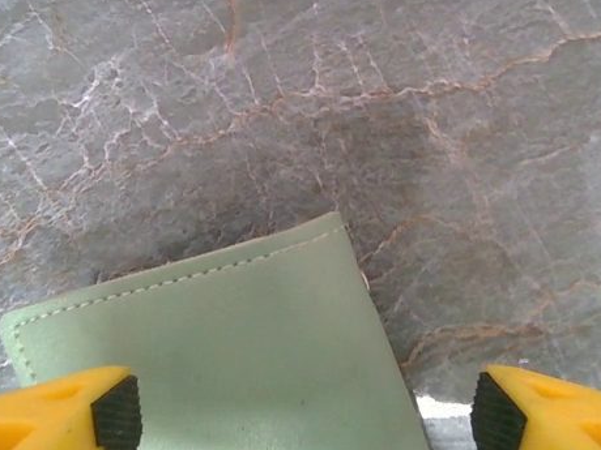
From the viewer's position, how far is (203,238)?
0.384 feet

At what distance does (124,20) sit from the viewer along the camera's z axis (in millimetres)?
111

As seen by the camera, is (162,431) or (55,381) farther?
(162,431)

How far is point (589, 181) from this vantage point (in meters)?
0.106

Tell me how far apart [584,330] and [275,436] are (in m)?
0.071

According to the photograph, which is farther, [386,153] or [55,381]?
[386,153]

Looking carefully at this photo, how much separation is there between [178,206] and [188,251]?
0.010m

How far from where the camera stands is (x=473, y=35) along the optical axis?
103mm

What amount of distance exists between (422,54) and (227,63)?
0.042m

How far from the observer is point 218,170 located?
114 mm

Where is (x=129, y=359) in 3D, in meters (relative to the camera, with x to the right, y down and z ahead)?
(-0.036, 0.028, 0.108)

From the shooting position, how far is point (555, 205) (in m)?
0.108

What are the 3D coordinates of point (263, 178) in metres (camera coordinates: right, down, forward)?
(-0.008, -0.011, 0.113)

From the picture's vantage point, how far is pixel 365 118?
0.356ft

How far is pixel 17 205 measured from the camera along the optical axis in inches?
4.75

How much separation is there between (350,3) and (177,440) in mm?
101

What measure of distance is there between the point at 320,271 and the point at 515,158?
0.157ft

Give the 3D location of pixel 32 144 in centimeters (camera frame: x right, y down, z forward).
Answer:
(-6.3, -1.9, 11.8)

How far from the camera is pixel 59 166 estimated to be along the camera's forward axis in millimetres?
118

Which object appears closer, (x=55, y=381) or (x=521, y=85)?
(x=55, y=381)
